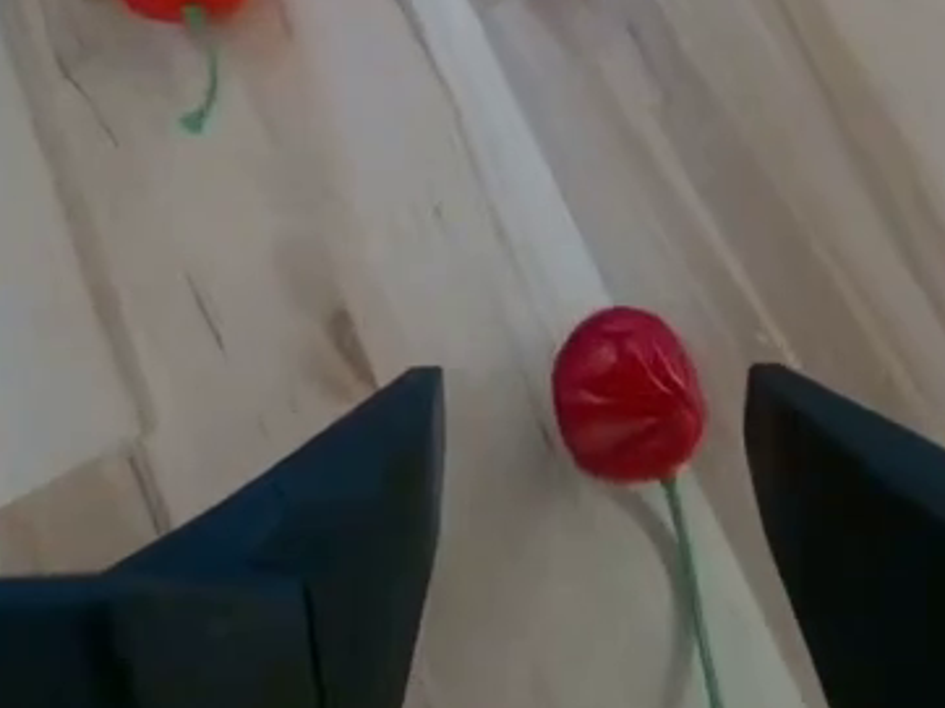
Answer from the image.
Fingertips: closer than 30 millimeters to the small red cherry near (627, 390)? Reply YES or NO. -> YES
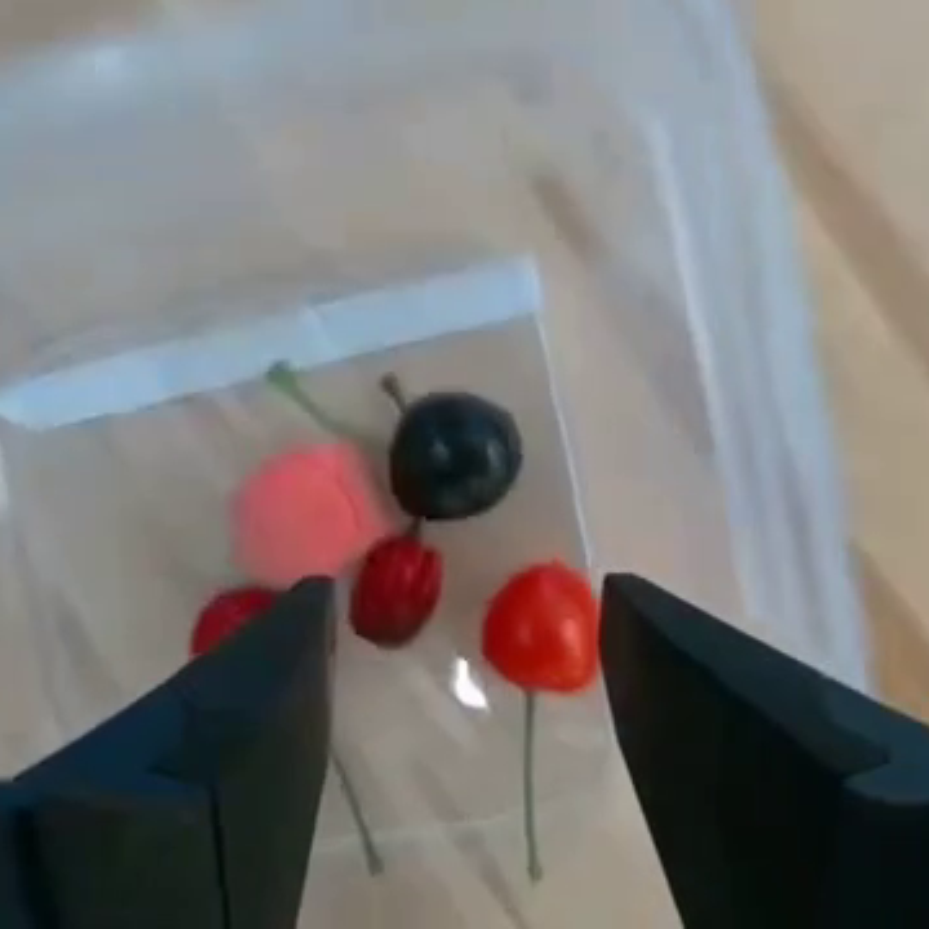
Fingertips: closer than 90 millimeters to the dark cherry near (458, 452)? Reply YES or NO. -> YES
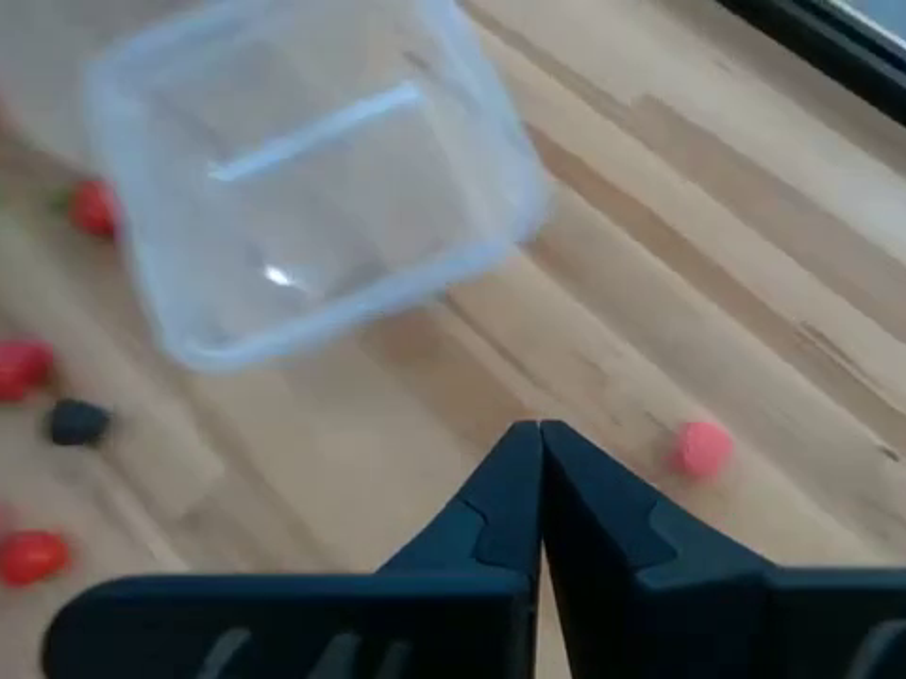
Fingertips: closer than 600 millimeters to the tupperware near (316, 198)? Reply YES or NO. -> YES
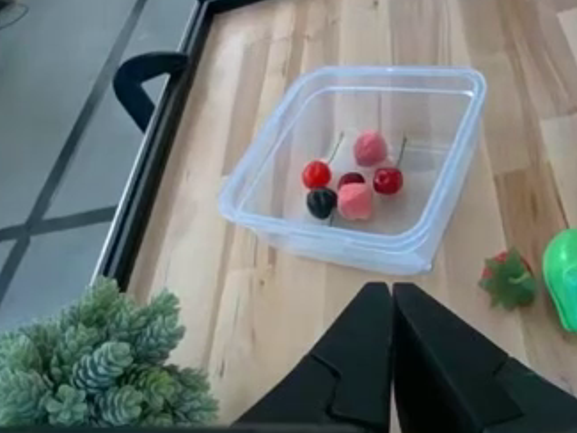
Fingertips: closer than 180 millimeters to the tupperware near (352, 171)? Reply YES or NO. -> NO
